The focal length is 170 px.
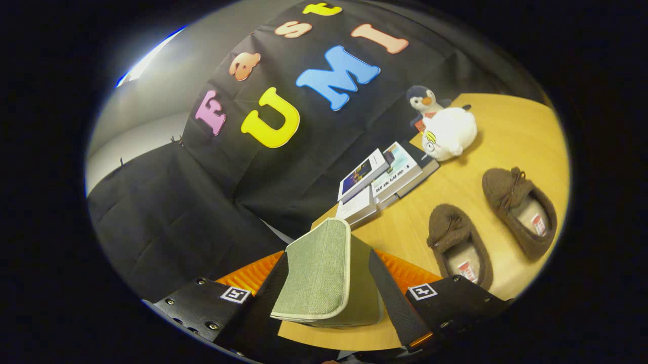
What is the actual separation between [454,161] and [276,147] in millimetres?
808

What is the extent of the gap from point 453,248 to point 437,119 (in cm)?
37.7

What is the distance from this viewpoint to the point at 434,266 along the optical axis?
0.227 m

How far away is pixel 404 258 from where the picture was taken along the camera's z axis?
0.986ft

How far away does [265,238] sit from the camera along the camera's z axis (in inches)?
38.46

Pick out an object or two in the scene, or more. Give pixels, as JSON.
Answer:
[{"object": "tabletop", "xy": [505, 131]}]

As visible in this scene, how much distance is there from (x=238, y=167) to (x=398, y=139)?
0.926 meters

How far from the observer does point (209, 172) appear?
3.134ft

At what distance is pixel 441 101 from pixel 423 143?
0.199 meters

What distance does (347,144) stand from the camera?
786mm

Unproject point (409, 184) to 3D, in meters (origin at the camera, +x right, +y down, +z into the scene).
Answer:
(0.229, -0.012, 0.431)

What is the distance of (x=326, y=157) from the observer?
2.743ft

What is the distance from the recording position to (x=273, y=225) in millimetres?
1127

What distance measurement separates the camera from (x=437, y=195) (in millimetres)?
343

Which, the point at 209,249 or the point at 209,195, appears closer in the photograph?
the point at 209,249

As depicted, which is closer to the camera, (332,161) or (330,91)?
(330,91)

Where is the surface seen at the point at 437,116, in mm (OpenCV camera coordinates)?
(303, -232, 348)

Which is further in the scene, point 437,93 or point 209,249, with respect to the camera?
point 209,249
